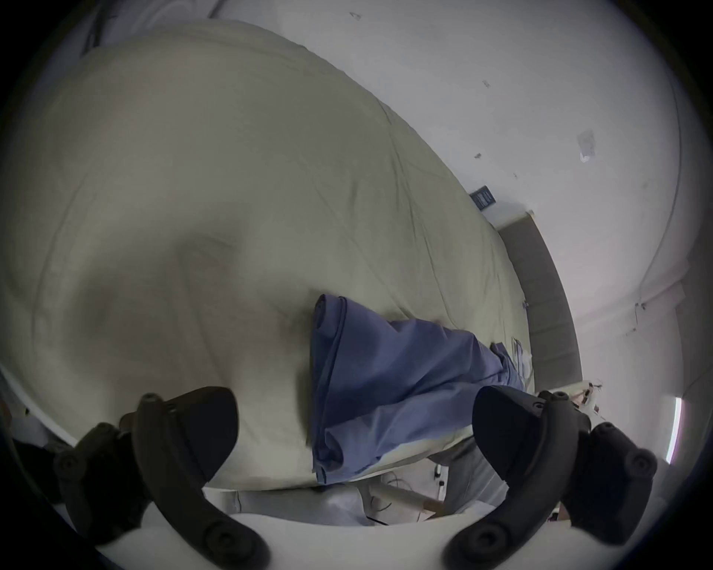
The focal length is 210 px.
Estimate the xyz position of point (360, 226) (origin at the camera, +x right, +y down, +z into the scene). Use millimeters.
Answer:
(4, -64, 221)

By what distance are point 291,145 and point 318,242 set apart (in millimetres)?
126

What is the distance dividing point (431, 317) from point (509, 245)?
133.4 centimetres

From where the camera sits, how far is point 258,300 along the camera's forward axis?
0.123 m

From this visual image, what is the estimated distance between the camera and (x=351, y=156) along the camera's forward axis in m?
0.262

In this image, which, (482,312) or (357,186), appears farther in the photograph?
(482,312)

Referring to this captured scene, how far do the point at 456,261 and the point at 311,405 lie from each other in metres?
0.379

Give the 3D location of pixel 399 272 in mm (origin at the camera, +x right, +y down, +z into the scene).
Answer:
(48, -15, 238)

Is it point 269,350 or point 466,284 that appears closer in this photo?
point 269,350

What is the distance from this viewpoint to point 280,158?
175mm

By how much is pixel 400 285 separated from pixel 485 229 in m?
0.923

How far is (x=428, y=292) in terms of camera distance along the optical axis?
272 mm

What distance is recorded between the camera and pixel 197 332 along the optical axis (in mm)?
92

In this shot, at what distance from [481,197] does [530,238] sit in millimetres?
431

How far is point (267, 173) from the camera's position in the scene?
159mm

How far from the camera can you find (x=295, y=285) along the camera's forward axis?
0.475ft

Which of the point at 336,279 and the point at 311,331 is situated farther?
the point at 336,279

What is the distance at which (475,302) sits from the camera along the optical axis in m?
0.404

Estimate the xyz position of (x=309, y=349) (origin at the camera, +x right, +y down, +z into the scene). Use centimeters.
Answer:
(-3.1, 4.2, 13.5)

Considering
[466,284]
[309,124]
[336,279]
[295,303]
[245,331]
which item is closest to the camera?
[245,331]

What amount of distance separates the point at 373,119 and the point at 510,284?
0.914 metres

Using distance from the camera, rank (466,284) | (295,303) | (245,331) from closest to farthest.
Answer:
(245,331) → (295,303) → (466,284)

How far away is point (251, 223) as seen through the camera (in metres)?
0.136
